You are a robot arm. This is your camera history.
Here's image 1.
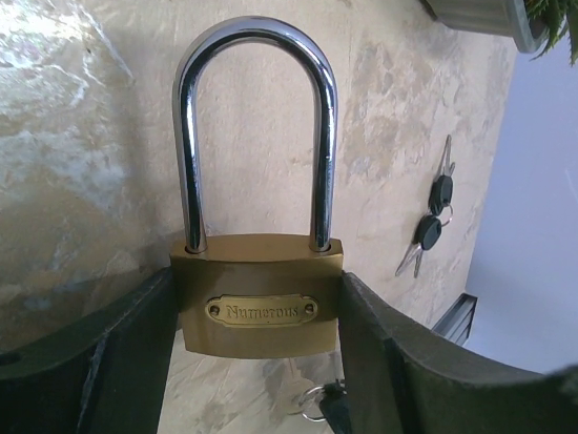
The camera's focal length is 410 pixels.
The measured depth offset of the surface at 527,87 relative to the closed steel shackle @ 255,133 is 36.2 cm.
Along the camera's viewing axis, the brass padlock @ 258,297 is 13.7 cm out.
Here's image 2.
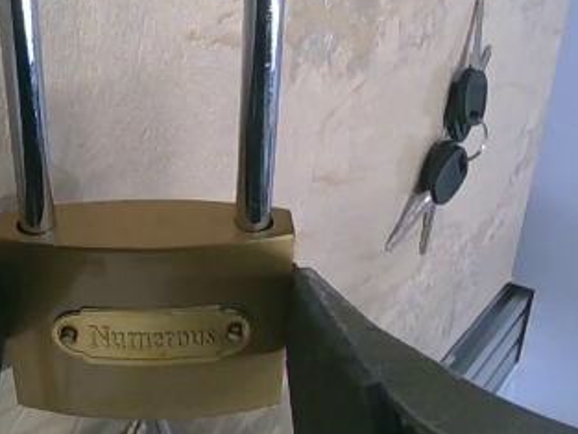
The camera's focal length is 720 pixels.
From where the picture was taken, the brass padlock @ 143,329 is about 13.8 cm away.
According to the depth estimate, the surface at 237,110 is 20.8 cm from the camera.
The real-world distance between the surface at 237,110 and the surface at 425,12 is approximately 13.8 cm.
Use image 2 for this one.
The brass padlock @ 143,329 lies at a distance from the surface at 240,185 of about 3.4 cm.
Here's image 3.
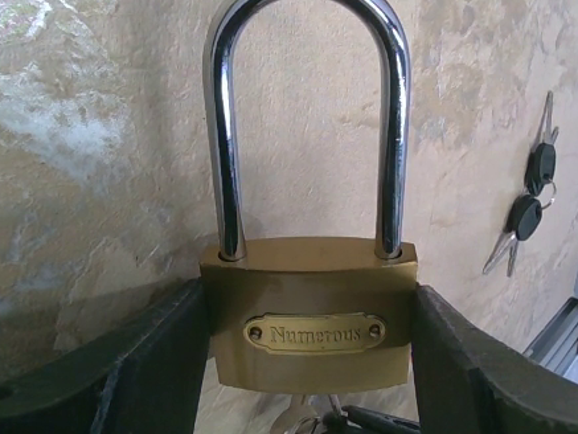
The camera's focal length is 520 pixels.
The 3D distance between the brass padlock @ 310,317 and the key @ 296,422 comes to 6.6 cm.
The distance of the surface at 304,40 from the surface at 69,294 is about 9.8 cm.
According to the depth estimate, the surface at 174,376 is 11.3 cm from the camera.
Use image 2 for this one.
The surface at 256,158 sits 12.6 cm from the camera.
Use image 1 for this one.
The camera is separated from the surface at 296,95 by 18.3 cm.
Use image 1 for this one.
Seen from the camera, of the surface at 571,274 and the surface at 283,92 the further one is the surface at 571,274.
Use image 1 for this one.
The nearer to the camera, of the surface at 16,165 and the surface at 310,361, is the surface at 16,165.
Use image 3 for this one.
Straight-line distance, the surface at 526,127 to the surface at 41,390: 32.1 cm.
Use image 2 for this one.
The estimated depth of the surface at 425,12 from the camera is 31.1 cm.
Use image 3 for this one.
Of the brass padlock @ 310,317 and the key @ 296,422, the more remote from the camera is the key.
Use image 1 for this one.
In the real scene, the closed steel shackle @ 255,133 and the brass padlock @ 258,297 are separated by 6.9 cm, point to point.
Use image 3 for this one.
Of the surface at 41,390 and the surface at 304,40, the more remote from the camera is the surface at 304,40.
